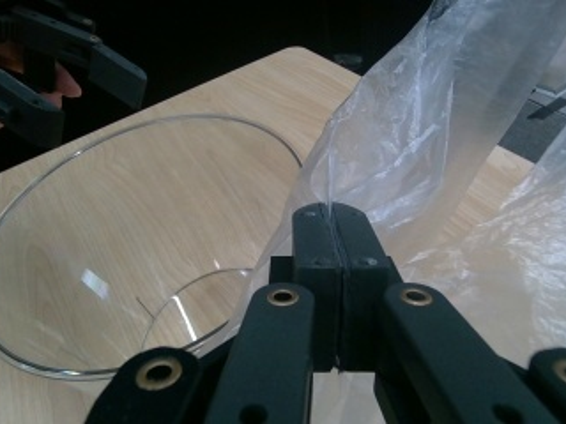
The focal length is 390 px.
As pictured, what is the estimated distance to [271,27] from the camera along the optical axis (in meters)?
1.29

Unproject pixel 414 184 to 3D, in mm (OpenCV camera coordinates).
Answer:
(57, -12, 165)

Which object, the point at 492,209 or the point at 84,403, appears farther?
the point at 492,209

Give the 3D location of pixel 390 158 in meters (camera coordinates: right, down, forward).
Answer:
(0.045, -0.023, 0.161)

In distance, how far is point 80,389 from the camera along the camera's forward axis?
0.30 m

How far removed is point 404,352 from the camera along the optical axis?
0.203 ft

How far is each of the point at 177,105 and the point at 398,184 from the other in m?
0.48

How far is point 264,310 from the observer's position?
0.07m

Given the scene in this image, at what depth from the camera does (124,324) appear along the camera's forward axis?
332 mm

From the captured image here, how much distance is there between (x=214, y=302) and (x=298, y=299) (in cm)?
27.5

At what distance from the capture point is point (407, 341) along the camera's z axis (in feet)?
0.20

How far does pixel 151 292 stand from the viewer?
0.35m

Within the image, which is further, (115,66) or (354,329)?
(115,66)

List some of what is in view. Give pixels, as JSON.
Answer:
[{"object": "clear plastic bag", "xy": [407, 147]}]

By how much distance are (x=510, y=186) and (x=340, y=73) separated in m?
0.30

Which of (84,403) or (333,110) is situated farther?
(333,110)

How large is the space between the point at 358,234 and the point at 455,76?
114mm

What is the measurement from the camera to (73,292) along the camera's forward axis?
365mm
